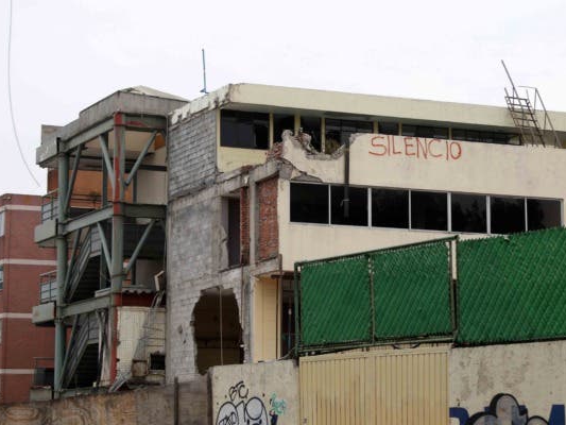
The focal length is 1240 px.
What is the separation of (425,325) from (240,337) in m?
23.9

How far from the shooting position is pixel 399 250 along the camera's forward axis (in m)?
21.1

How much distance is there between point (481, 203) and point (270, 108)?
777 cm

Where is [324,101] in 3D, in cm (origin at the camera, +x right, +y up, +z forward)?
(139, 372, 4164)

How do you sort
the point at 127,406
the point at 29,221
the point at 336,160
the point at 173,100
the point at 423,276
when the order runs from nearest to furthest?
the point at 423,276
the point at 127,406
the point at 336,160
the point at 173,100
the point at 29,221

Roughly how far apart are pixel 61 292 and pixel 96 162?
6165 mm

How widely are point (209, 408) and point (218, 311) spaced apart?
16.4m

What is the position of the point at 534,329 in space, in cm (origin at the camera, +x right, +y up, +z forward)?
(365, -170, 1798)

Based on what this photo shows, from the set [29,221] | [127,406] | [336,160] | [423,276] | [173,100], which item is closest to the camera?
[423,276]

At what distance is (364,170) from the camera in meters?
37.2

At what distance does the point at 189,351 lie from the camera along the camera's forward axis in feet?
134

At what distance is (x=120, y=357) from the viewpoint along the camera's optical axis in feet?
138

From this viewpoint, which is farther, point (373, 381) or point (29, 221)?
point (29, 221)

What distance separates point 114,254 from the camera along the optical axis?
1700 inches

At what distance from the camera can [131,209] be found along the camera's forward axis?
43246 millimetres

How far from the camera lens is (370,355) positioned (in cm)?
2113

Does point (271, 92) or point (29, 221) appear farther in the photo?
point (29, 221)

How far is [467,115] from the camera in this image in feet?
145

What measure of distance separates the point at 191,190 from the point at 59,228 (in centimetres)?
899

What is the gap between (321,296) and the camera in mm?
23025

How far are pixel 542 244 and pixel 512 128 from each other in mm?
27737

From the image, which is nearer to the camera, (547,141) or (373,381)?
(373,381)

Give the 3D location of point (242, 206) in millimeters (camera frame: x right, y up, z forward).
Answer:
(-1226, 177, 37765)
